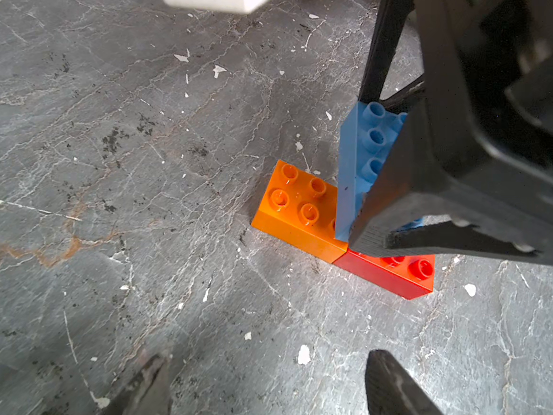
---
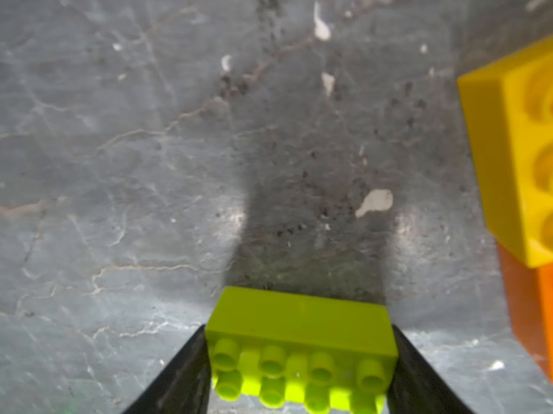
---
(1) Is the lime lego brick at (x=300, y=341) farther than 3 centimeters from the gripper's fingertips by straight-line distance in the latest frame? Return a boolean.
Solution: false
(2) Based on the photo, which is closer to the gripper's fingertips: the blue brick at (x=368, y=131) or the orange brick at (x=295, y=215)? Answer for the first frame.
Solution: orange brick
